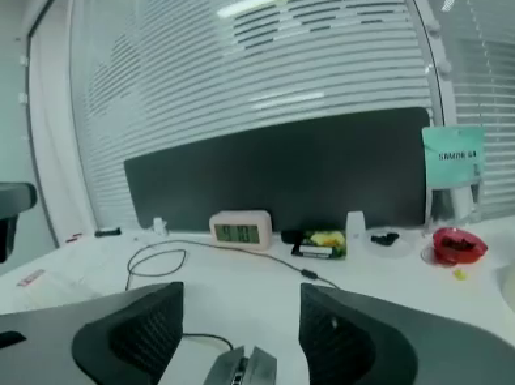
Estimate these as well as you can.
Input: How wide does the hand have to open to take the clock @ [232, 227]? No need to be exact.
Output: It's about 0.08m across.
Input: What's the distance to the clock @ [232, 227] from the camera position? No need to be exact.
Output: It's about 0.43m away.
